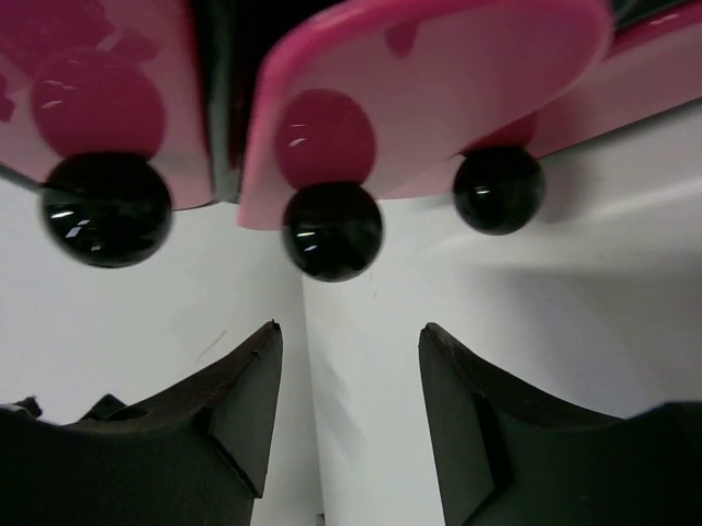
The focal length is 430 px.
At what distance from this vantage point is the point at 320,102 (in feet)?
0.222

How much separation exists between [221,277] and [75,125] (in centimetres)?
68.8

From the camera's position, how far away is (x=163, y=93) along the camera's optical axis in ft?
0.257

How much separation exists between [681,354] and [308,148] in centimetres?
12.0

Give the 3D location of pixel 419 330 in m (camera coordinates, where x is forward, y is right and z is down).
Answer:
(0.295, 0.041, 0.042)

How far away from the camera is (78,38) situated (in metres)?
0.060

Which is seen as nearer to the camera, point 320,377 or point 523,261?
point 523,261

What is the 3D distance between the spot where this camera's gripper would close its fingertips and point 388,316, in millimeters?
204

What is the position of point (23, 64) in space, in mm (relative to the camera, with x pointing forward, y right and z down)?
(65, -51, -31)

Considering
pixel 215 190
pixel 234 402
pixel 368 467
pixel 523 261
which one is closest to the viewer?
pixel 234 402

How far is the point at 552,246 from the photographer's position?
16.9 centimetres

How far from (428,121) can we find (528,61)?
0.023 meters

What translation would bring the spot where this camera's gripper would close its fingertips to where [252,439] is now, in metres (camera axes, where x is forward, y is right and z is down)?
(-0.047, -0.022, 0.019)

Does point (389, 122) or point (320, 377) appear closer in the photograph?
point (389, 122)

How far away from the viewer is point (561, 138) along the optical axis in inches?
5.13

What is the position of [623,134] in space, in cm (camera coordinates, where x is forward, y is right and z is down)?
(13.6, 8.4, -4.3)

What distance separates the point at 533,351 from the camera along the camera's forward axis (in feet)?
0.606

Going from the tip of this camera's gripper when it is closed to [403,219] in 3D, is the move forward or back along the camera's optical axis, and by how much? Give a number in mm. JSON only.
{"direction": "forward", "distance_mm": 157}

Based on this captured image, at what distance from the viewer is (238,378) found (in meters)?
0.093

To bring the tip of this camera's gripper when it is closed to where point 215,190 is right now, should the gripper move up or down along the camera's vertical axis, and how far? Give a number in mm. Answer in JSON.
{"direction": "up", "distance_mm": 50}

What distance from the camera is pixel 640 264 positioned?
13.3 centimetres

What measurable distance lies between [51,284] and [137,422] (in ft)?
2.479

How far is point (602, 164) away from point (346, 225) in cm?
9.2

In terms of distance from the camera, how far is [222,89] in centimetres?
7.8

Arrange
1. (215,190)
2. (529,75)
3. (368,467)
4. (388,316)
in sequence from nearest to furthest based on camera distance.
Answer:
(529,75) < (215,190) < (388,316) < (368,467)

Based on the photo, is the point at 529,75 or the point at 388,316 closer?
the point at 529,75

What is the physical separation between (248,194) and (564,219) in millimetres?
115
